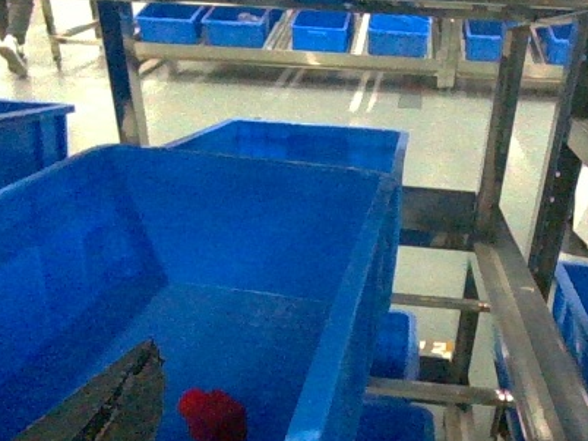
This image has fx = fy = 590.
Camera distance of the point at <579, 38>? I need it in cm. 84.4
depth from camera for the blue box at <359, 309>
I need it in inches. 14.8
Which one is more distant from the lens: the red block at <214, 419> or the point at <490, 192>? point at <490, 192>
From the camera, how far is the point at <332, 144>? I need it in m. 1.072
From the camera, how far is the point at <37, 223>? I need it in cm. 56.4
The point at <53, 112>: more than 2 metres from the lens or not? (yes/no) no
